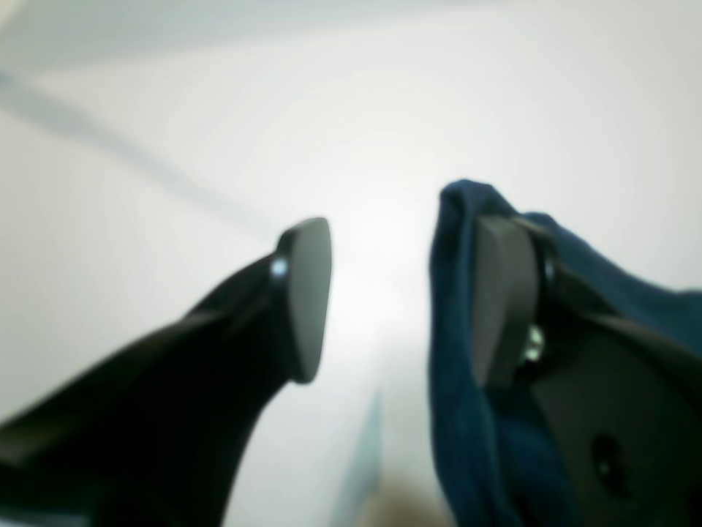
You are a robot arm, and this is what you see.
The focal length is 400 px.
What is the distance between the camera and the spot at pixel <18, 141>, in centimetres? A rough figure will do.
Around 30cm.
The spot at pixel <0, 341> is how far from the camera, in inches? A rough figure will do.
Roughly 10in from the viewpoint.
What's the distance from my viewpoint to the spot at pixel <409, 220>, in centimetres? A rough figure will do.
It's 23cm away.
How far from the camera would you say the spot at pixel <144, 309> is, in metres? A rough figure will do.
Somewhere near 0.24m.
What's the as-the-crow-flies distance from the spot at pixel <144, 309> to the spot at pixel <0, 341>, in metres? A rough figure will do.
About 0.09m apart.
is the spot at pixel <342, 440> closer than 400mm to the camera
yes
